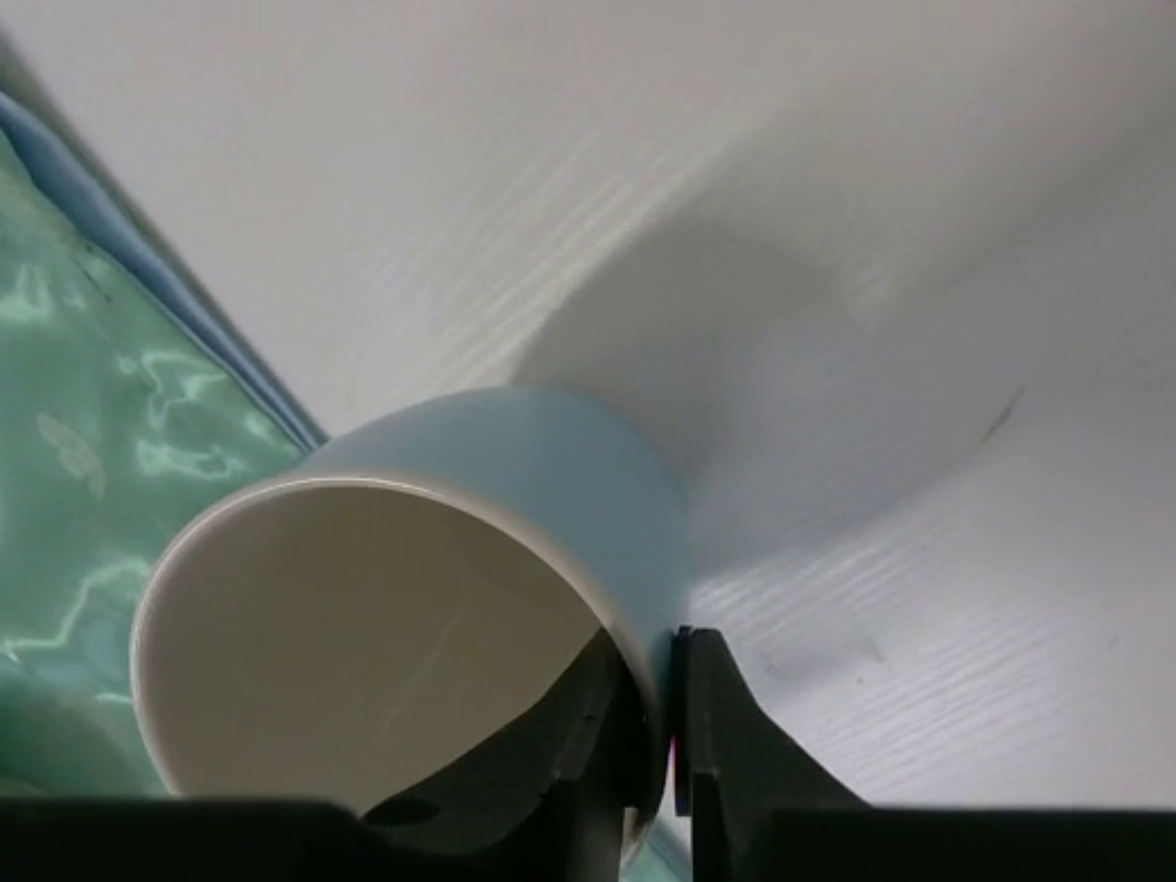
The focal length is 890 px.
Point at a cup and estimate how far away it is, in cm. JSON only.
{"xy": [362, 614], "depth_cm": 18.0}
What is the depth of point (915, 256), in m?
0.182
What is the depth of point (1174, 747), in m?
0.206
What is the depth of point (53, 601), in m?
0.297
